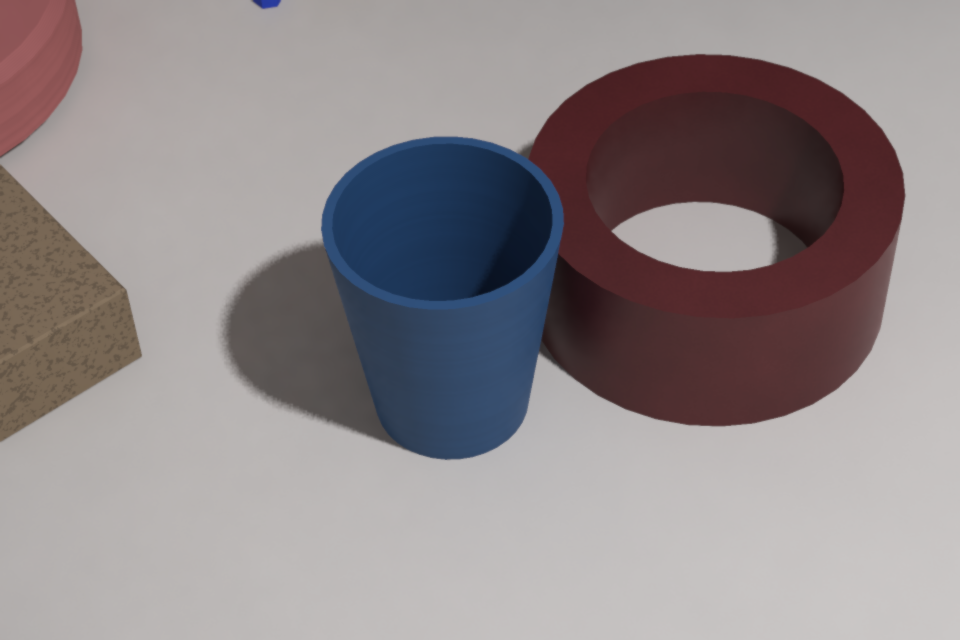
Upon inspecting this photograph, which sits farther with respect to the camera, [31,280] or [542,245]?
[31,280]

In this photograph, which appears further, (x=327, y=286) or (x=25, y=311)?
(x=327, y=286)

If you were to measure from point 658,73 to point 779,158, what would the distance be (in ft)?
0.152

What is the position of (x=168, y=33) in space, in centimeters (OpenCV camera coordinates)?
(-11.2, -10.3, 70.1)

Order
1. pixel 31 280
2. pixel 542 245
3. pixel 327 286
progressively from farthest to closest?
pixel 327 286
pixel 31 280
pixel 542 245

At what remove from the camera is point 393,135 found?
0.663 meters

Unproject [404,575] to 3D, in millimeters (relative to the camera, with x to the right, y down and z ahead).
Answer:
(-21, 71, 543)

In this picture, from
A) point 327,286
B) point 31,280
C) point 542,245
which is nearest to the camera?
point 542,245

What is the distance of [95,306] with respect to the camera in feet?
1.875

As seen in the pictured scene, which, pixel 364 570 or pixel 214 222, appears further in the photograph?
pixel 214 222

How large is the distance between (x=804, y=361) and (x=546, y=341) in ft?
0.265

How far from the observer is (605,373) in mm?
575

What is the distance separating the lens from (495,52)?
2.263 ft

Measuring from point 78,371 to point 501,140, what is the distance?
16.7 cm

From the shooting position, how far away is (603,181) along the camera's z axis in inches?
23.91

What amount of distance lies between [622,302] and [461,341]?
0.054 metres

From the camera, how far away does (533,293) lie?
1.705 feet

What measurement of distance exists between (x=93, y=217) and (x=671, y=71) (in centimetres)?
19.4

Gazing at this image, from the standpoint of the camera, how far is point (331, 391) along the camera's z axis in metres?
0.588

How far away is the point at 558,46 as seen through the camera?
691 mm

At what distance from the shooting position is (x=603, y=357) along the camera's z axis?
0.570 meters

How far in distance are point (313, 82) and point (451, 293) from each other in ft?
0.437

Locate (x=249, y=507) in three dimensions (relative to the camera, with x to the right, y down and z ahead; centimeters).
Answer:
(-6.6, 5.4, 56.0)
